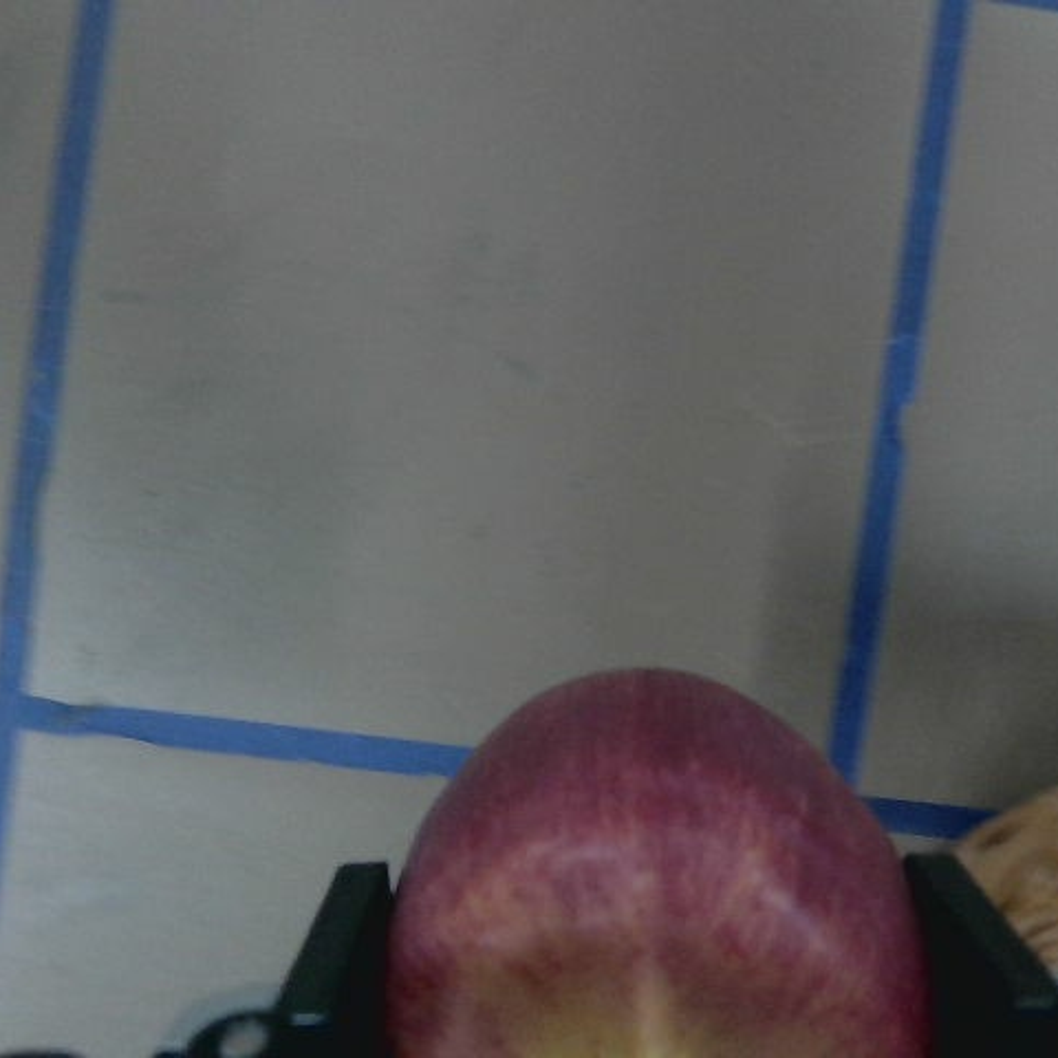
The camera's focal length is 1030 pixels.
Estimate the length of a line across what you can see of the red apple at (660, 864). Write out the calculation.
Physical span ~ 6.8 cm
Endpoints: (406, 864), (898, 864)
Span in pixels = 898 - 406 = 492 px
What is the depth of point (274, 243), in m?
0.286
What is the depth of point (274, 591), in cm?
28.9
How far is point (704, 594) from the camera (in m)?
0.294
